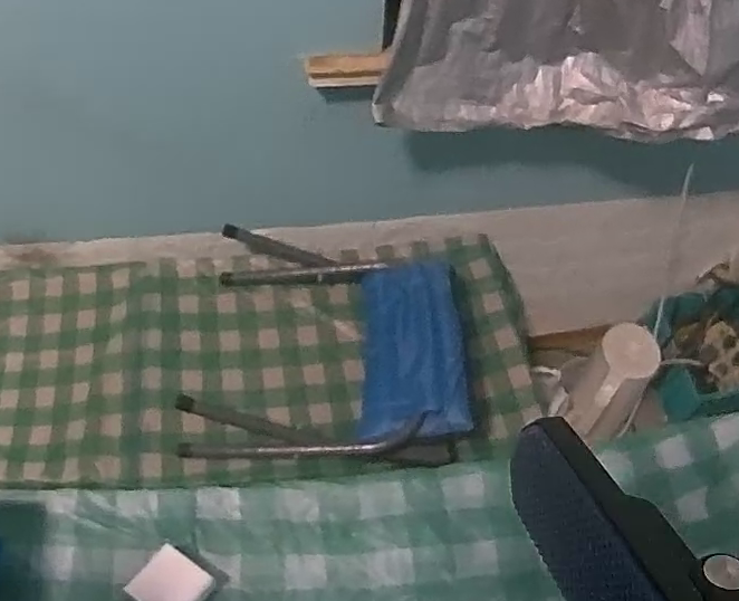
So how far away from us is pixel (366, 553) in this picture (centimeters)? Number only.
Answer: 51.7
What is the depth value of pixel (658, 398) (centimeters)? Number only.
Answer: 145.7
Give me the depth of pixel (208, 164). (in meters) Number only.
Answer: 0.996
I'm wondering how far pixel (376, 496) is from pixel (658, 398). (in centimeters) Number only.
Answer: 112.1
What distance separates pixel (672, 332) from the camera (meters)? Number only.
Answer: 1.438
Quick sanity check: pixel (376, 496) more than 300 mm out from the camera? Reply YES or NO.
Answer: YES
